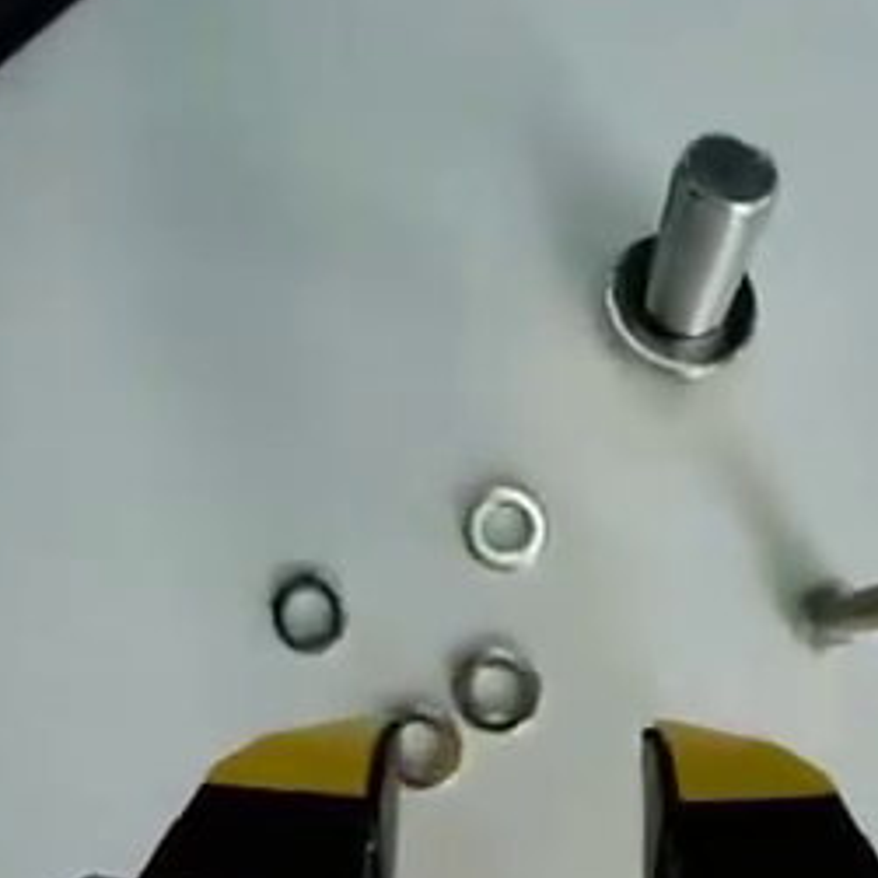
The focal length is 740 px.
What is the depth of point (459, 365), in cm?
18.3
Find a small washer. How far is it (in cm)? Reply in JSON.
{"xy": [498, 687], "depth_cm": 15.6}
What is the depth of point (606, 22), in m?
0.221
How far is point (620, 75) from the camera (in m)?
0.212
